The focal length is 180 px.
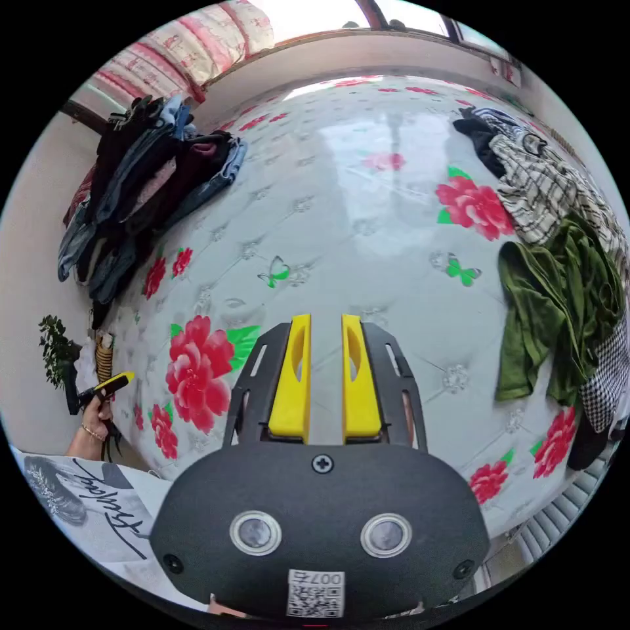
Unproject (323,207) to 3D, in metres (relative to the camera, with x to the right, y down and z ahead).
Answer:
(0.012, -0.161, 0.230)

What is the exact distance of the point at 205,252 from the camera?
0.29 meters

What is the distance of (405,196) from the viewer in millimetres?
196

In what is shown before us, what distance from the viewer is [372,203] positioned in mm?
208

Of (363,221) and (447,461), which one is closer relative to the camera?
(447,461)

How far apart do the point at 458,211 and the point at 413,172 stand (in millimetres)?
96

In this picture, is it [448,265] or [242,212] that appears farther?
[242,212]

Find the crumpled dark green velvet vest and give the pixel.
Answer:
(558, 315)

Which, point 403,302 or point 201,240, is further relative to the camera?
point 201,240

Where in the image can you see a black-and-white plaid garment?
(545, 187)

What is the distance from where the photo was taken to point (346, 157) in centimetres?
24.1

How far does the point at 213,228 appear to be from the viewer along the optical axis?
305 millimetres

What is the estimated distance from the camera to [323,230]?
22.1 centimetres

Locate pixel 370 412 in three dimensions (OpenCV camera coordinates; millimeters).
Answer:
(21, 34, 63)

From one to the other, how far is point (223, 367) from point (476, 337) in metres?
0.31

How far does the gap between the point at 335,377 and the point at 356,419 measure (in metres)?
0.12

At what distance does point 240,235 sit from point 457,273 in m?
0.32

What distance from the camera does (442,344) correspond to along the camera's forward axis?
15.6 centimetres

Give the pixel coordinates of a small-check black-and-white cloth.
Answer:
(607, 374)

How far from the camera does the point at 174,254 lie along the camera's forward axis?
345 mm
